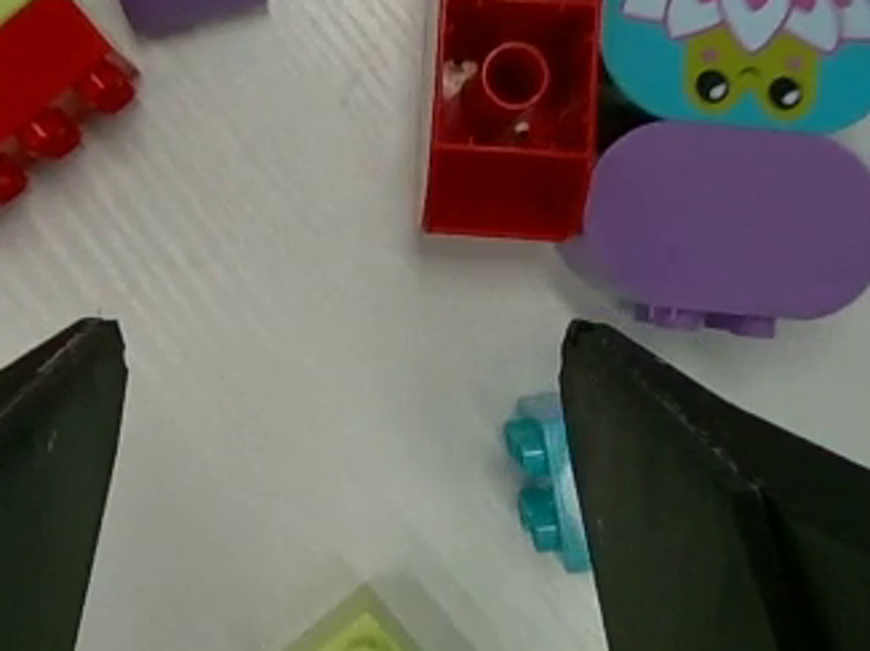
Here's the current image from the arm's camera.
Horizontal side of the teal brick at (548,481) where the fingertips appear: left
The sideways direction that takes the gripper away from the hollow red brick at (513,81) is left.
the on-screen vertical direction for getting the hollow red brick at (513,81) to the teal brick at (548,481) is down
